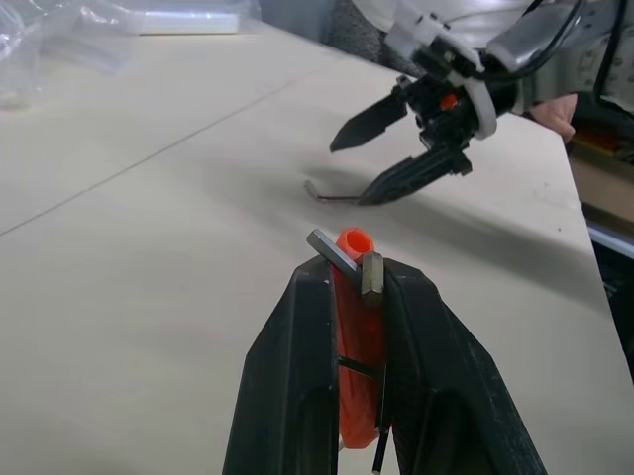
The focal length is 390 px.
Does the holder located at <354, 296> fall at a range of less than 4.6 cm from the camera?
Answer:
no
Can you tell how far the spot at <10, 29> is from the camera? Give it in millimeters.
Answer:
337 mm
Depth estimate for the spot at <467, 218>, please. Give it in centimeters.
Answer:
36.1 cm
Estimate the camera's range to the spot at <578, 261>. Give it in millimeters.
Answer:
359 mm
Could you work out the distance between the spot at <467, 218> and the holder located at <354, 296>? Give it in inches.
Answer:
12.1 in
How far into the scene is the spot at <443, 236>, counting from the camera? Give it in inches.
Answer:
12.9 in
